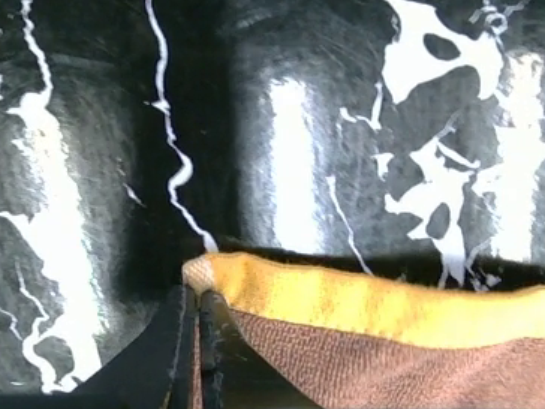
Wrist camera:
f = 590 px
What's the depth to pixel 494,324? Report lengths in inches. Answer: 6.3 in.
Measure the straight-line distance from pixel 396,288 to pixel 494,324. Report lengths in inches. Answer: Around 1.1 in, point to point.
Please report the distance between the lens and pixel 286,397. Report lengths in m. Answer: The depth is 0.080 m.
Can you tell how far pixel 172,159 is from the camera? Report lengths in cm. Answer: 13.8 cm.
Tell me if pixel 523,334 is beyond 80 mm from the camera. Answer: yes
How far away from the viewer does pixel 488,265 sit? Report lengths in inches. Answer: Roughly 6.3 in.
